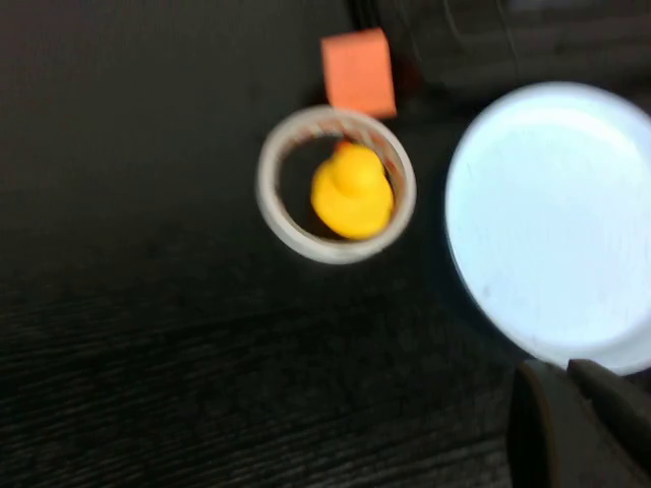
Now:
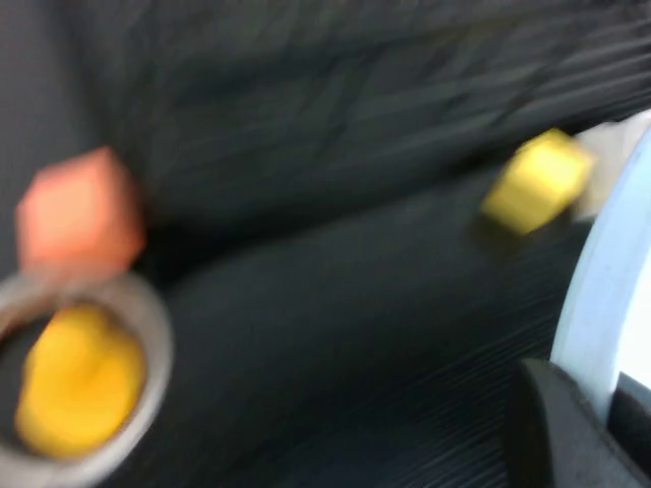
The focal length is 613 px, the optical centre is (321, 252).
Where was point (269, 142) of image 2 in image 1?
[496, 21]
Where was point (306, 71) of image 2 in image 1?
out of view
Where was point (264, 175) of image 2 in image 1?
[491, 51]
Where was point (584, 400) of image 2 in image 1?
on the gripper
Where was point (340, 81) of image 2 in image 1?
out of view
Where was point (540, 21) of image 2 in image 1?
out of view
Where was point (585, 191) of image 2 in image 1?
out of view
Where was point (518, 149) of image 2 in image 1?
out of view
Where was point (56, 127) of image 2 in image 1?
out of view
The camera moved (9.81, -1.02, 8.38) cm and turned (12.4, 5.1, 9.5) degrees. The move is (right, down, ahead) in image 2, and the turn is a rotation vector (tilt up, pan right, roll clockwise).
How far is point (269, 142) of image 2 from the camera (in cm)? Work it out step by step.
Same point in image 1: (496, 21)
Lens distortion: small
Without the rotation = (496, 21) rotated by (-12.4, -5.1, -9.5) degrees = (403, 146)
Shift in x = 403 - 269 = 134 px
Pixels from centre = 403 - 321 = 82 px
Depth = (focal length × move right - pixels from centre × move ahead) / shift = (613 × 9.81 - 82 × 8.38) / 134 = (6013.53 - 687.16) / 134 = 5326.37 / 134 = 39.7 cm
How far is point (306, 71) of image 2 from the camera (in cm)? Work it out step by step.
Same point in image 1: out of view, so can't triangulate
Estimated depth ≈ 43.8 cm
